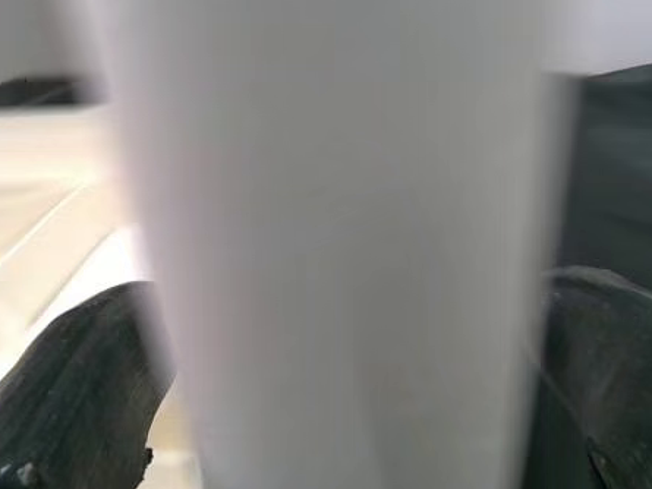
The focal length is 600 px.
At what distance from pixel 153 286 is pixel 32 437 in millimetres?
20

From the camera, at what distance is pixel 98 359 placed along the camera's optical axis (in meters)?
0.069

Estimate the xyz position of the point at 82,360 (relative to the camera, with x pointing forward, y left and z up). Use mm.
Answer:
(68, 28, -13)

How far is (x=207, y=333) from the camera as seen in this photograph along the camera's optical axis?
0.065 meters

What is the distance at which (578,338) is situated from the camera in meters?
0.071

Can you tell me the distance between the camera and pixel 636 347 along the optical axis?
6.9cm

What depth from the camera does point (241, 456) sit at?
0.223 ft

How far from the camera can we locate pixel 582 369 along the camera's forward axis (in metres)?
0.071

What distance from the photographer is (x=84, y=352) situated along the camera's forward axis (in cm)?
6.8

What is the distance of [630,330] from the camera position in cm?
6.7

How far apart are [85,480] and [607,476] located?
0.064 m

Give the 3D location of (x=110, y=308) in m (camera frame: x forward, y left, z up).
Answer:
(0.075, 0.027, -0.008)

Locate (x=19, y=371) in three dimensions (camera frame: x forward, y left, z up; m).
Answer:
(0.068, 0.036, -0.015)

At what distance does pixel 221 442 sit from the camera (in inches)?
2.69
